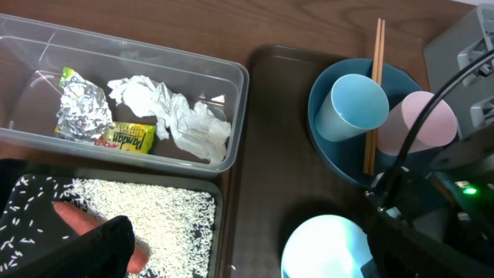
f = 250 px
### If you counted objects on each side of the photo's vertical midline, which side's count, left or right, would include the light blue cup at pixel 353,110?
Right.

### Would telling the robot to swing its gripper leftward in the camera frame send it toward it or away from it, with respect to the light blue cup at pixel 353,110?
Away from it.

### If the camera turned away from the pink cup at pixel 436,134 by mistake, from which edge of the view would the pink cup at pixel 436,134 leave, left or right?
Right.

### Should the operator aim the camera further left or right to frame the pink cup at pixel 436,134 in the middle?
Right.

